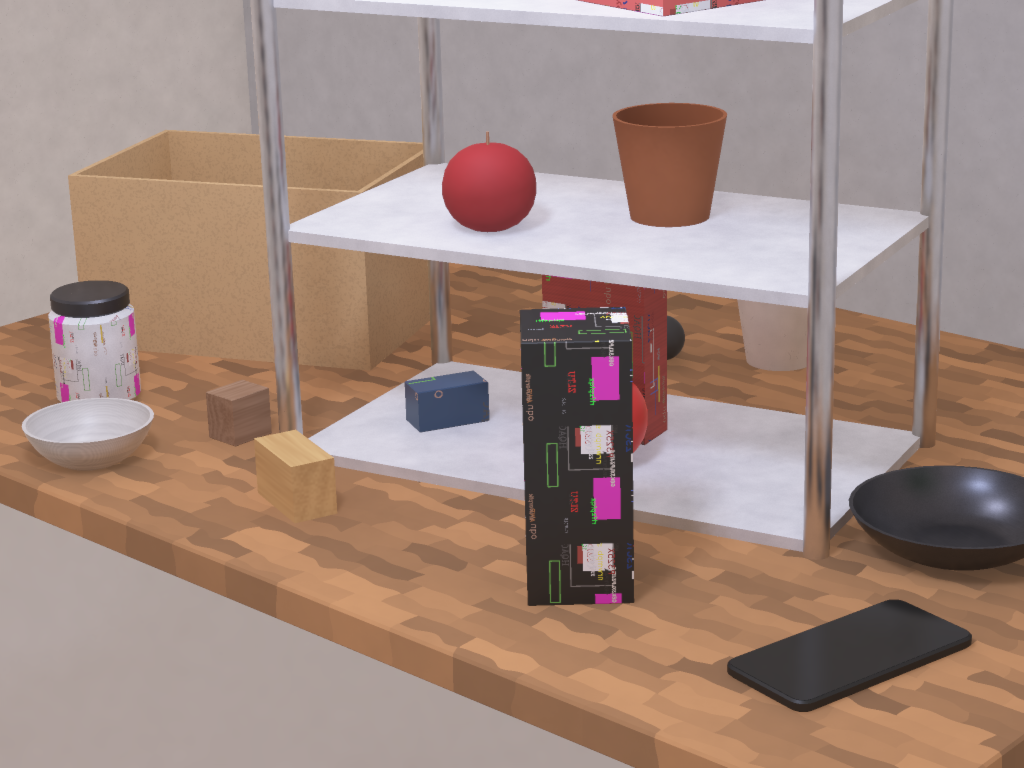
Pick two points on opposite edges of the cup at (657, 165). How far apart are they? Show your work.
Actual size ~ 7.6 cm
Opposite edges: (621, 165), (718, 165)
Size in the image = 718 - 621 = 97 px
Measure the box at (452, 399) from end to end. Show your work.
Actual size ~ 7.0 cm
Opposite edges: (406, 407), (488, 394)
Size in the image = sqrt((488 - 406)**2 + (407 - 394)**2) = 83 px
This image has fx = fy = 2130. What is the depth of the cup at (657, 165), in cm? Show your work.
Depth = focal length * actual size / size in the image = 2130 * 7.6 / 97 = 166.9 cm
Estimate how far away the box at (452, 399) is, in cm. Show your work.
Depth = focal length * actual size / size in the image = 2130 * 7.0 / 83 = 179.6 cm
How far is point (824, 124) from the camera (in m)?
1.450
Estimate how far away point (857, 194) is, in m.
4.163
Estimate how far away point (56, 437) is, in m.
1.802
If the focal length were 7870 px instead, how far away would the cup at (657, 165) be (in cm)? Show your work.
Depth = focal length * actual size / size in the image = 7870 * 7.6 / 97 = 616.6 cm
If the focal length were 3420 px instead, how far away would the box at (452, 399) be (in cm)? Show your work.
Depth = focal length * actual size / size in the image = 3420 * 7.0 / 83 = 288.4 cm
